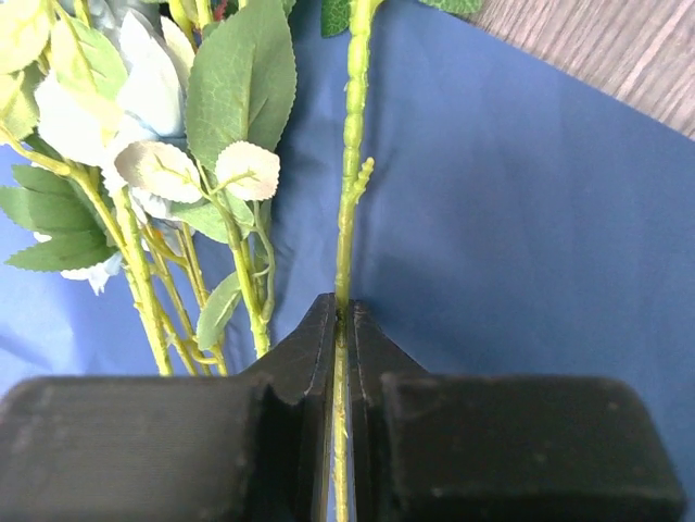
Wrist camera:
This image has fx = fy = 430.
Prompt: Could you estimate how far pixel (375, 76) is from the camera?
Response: 12.6 cm

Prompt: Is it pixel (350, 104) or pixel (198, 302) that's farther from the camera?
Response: Pixel (198, 302)

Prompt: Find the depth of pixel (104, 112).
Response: 12.2 cm

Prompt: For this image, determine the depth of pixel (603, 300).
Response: 9.8 cm

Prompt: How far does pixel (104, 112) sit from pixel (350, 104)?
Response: 7.1 cm

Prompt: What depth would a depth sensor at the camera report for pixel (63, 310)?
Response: 25.2 cm

